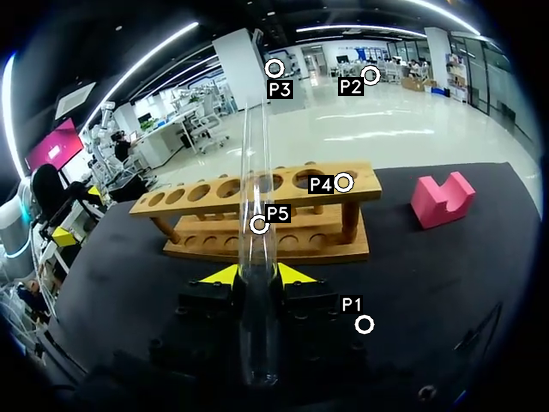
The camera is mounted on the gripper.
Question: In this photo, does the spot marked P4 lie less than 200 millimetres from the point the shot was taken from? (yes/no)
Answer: yes

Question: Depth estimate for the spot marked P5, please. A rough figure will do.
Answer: roughly 98 millimetres

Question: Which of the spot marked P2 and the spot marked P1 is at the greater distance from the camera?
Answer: the spot marked P2

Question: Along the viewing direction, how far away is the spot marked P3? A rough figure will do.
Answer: roughly 4502 millimetres

